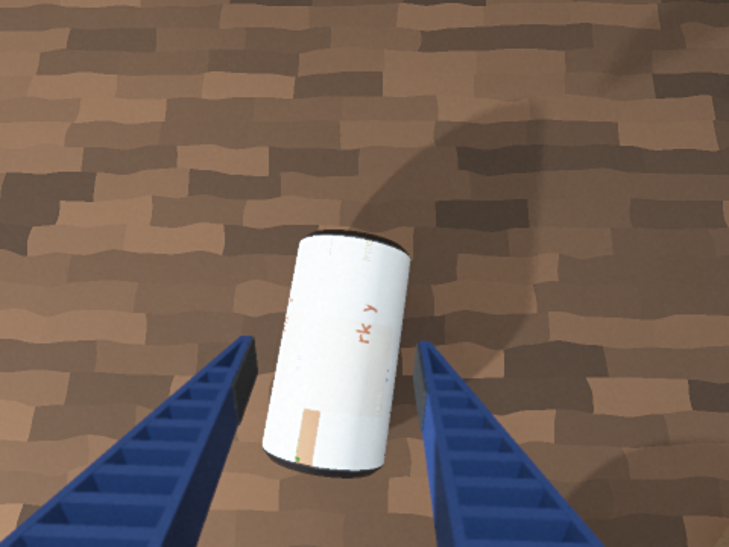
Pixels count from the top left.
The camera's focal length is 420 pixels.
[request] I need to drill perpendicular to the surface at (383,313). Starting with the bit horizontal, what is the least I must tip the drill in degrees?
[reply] 49 degrees
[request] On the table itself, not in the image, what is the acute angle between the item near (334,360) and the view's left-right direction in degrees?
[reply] 82 degrees
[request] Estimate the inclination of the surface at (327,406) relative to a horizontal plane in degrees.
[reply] 1 degree
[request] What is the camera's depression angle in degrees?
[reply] 78 degrees
